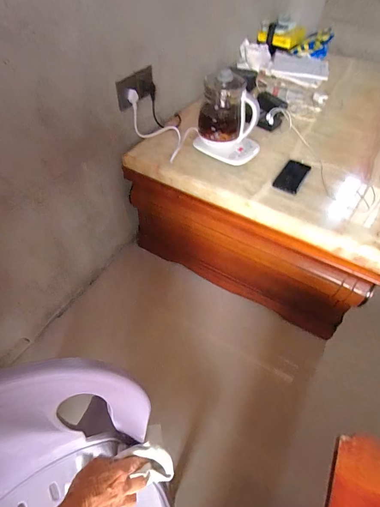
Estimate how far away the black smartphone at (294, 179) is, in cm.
90.8
